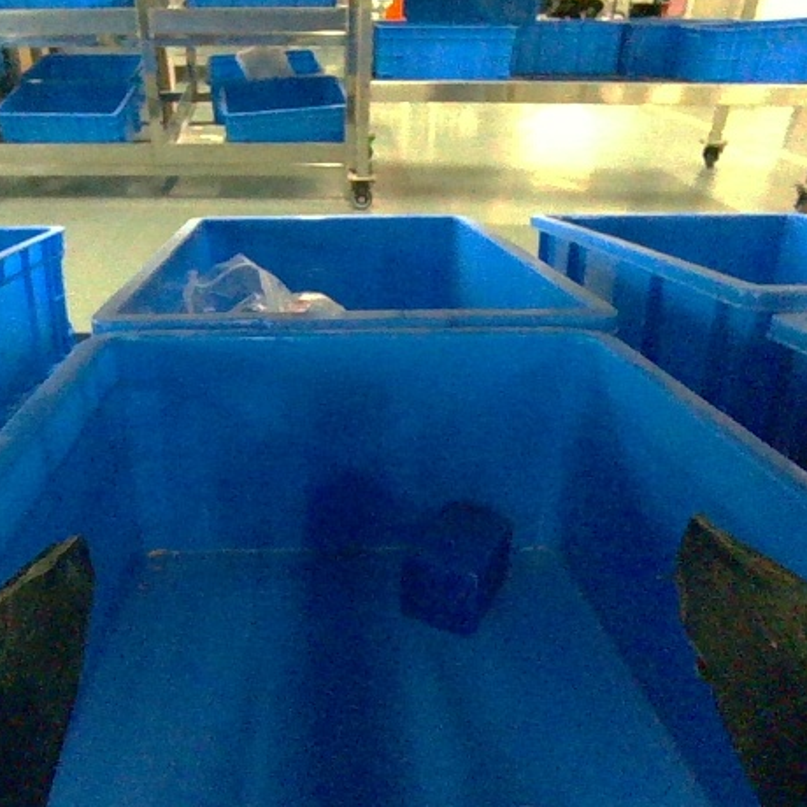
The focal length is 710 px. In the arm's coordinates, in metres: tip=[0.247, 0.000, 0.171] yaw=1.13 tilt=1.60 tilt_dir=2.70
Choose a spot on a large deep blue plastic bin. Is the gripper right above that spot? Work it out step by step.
Large deep blue plastic bin: at (260, 674)
Where the gripper would land: below the picture
Gap right in the picture ≈ -0.040 m
Gap up in the picture ≈ 0.192 m
Picture right, in the arm's axes = (cos(yaw), sin(yaw)) = (cos(1.13), sin(1.13)) = (0.427, 0.904)
Picture up, in the arm's axes = (-sin(yaw), cos(yaw)) = (-0.904, 0.427)
Move = gap right × picture right + gap up × picture up = -0.040 × (0.427, 0.904) + 0.192 × (-0.904, 0.427) = (-0.191, 0.046) m
Target = tip + move = (0.247, 0.000) + (-0.191, 0.046) = (0.056, 0.046) m
Length of the move = √((-0.191)² + 0.046²) = 0.196 m
Lined up (within 0.02 m)? 0.196 ≥ 0.02, so no
